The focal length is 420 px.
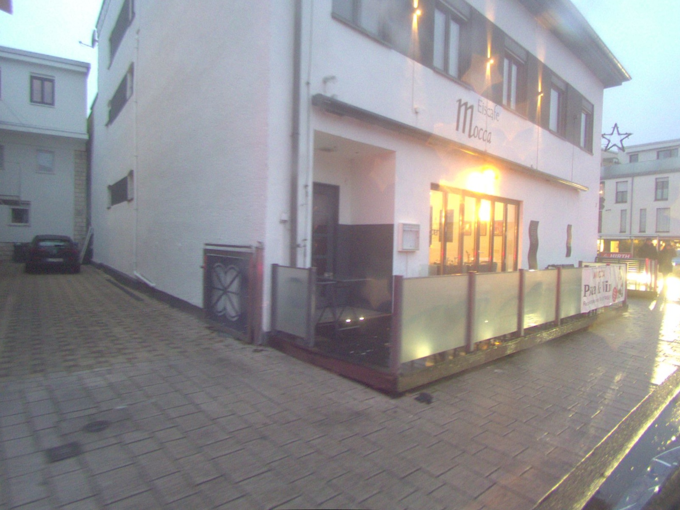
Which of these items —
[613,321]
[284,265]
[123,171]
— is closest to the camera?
[284,265]

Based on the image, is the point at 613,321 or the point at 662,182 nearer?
the point at 613,321

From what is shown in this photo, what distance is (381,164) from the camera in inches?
300

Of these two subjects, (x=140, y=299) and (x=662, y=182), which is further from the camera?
(x=662, y=182)

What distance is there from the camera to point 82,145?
2139 cm

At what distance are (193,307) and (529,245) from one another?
8.68m

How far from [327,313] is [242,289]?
171 cm

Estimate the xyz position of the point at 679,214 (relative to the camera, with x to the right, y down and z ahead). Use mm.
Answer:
(34134, -3954, 43482)

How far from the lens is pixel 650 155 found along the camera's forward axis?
46.8m

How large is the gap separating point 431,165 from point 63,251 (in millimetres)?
14573

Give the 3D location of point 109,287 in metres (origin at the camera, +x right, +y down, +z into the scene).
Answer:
(-6.84, 0.92, 12.35)

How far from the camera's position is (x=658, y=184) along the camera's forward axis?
45.0m

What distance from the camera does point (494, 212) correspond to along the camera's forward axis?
10.3 meters

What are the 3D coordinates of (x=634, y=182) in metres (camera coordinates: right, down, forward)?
(32.03, -7.55, 46.85)

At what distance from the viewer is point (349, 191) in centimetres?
813

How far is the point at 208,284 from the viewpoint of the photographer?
6838mm

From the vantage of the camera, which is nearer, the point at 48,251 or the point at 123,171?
the point at 123,171

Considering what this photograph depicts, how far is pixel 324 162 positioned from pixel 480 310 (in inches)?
152

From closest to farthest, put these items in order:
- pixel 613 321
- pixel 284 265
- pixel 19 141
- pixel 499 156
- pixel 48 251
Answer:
pixel 284 265 < pixel 613 321 < pixel 499 156 < pixel 48 251 < pixel 19 141

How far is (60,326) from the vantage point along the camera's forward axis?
6561 millimetres

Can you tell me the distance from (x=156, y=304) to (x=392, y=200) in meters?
5.67

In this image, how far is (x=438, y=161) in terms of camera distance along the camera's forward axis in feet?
27.1

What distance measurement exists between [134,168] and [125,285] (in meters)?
3.53
